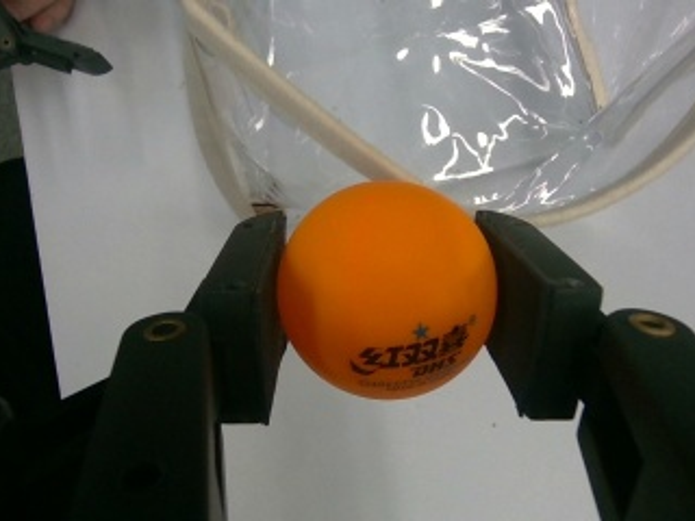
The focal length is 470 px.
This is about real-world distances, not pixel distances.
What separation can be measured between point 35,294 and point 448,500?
408mm

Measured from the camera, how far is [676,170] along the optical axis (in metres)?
0.296

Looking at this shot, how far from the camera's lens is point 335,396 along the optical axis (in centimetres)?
31.2

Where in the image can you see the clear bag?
(496,87)

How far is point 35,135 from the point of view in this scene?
345 mm

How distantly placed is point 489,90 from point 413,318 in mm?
272

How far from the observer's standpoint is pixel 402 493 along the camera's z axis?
0.305 meters

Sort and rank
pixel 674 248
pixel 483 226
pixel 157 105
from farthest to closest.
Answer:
1. pixel 157 105
2. pixel 674 248
3. pixel 483 226

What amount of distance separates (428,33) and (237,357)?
30.2 centimetres

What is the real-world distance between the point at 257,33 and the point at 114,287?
0.678ft

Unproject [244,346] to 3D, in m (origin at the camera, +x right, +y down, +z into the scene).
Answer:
(-0.017, 0.014, 0.078)

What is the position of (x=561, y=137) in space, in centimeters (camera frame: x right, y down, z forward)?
(13.8, -7.9, 30.4)

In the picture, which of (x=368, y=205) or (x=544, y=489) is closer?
(x=368, y=205)

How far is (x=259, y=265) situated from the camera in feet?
0.279

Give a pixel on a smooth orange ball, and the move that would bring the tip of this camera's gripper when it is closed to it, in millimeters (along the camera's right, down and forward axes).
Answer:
(387, 291), offset (-2, -1, -30)

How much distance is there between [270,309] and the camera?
0.085m

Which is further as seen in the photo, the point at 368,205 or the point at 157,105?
the point at 157,105

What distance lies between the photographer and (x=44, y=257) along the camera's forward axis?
0.339 meters

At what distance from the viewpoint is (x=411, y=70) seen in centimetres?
31.7
